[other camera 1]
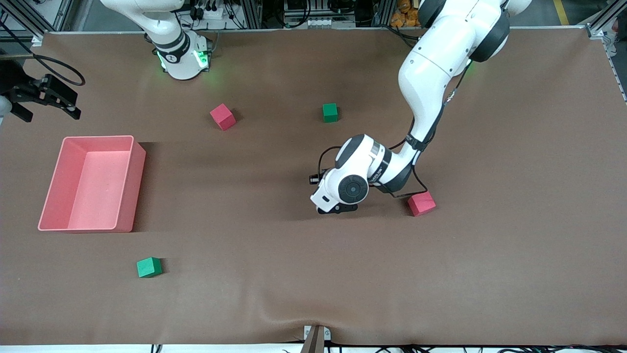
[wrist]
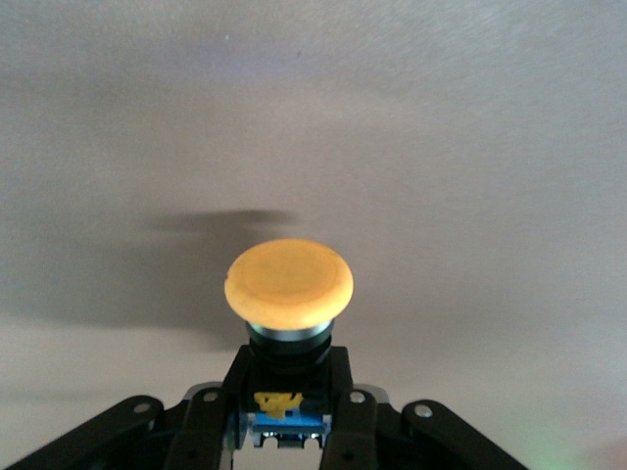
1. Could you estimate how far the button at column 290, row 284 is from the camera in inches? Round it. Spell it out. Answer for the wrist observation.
four inches
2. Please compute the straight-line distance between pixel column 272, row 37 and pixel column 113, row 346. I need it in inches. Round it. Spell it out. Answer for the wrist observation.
six inches
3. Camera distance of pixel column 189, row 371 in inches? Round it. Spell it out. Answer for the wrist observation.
eight inches
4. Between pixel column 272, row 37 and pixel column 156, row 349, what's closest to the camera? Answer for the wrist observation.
pixel column 272, row 37
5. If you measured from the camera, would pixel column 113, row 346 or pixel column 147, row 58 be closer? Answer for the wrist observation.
pixel column 147, row 58
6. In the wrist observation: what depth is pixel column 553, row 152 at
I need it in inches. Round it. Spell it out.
six inches
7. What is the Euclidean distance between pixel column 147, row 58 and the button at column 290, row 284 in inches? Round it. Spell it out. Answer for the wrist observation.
three inches
